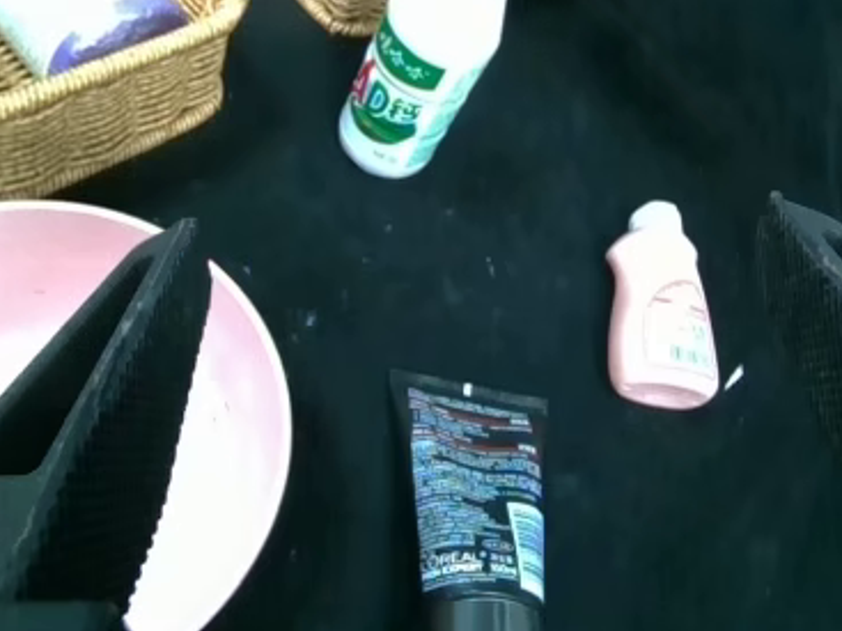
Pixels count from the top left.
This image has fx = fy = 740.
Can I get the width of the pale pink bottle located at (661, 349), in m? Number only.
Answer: 0.047
